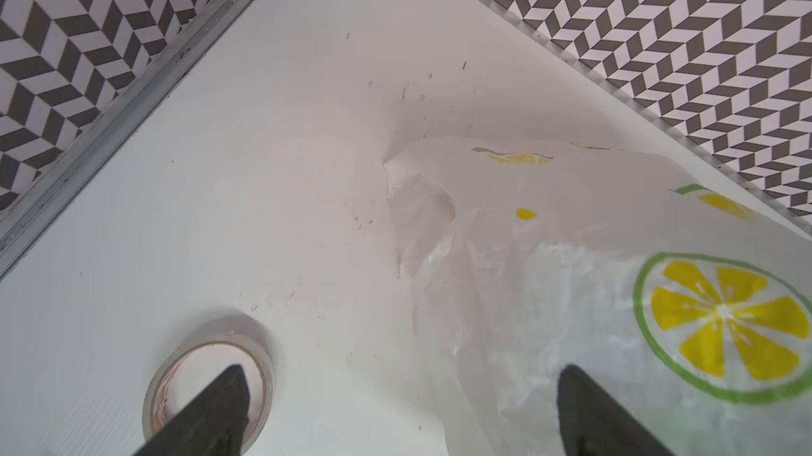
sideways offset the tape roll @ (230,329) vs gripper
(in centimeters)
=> 13.7cm to the left
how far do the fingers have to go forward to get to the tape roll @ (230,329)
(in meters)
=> 0.163m
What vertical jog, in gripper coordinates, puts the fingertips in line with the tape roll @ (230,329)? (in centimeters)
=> 16.4cm down
